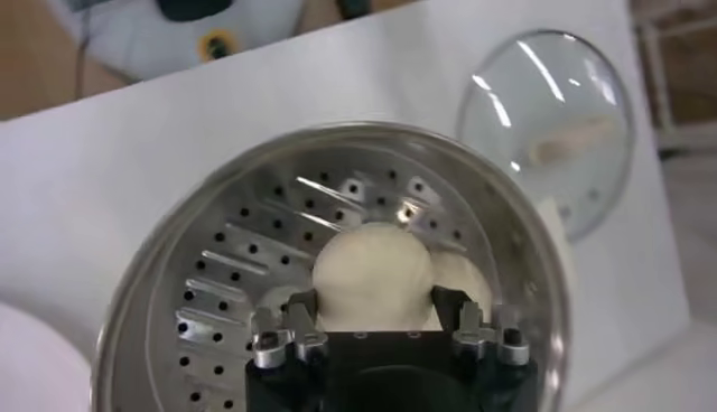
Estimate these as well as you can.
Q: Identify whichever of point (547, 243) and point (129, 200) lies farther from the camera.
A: point (129, 200)
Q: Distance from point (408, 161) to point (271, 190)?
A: 0.108 m
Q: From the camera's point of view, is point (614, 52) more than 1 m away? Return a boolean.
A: false
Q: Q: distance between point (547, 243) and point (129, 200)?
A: 0.385 m
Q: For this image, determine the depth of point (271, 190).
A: 0.267 m
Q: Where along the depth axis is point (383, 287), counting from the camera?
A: 0.222 m
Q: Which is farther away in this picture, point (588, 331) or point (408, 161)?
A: point (588, 331)
